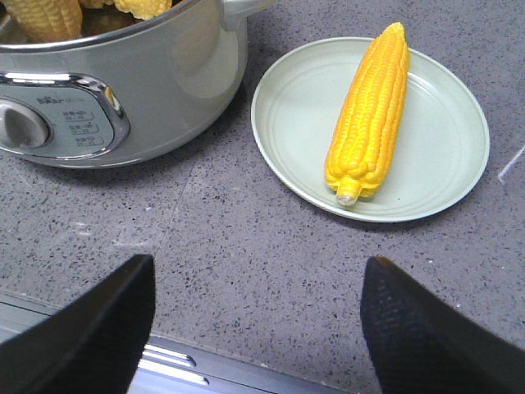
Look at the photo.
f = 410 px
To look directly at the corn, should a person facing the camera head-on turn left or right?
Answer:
left
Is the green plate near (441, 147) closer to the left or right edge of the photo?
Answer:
right
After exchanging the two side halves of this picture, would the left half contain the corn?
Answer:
yes
